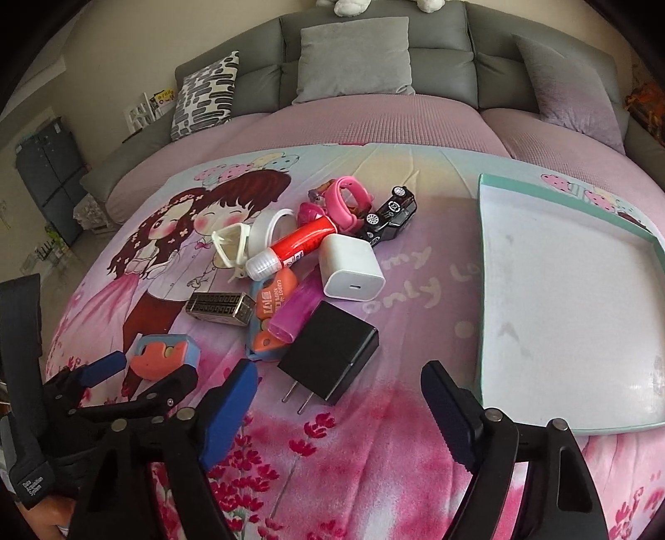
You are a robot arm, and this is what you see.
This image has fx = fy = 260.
Determine the physical width of the white charger. (Unit: inches)
Answer: 1.7 inches
Guess how far the white charger is from the lens. (Unit: inches)
Answer: 6.6 inches
Estimate how far the tray at 552,334 lies from the pink watch at 338,210 in the physical scene. (Unit: inches)
Answer: 7.8 inches
